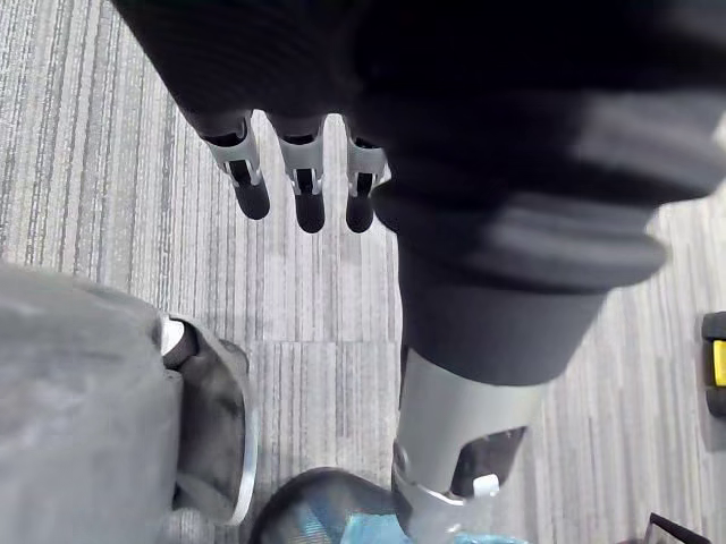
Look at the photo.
Q: Please report the distance between the lens and point (92, 465). I need it in metres.
A: approximately 0.129 meters
Q: What's the depth of point (87, 357) in this frame? I need it in metres.
A: approximately 0.127 meters
Q: Point (408, 422) is further than point (547, 353) by how much? I need it in metres.
A: approximately 0.021 meters
Q: Judging from the image, how far is point (87, 357) from point (474, 316)? I need it in metres.
A: approximately 0.141 meters
Q: Is point (663, 381) nearer the camera than point (474, 316), or is it the reverse?
A: point (474, 316)
Q: How far away from the viewer does point (683, 351) sit? I need it in metres.
A: approximately 0.808 meters
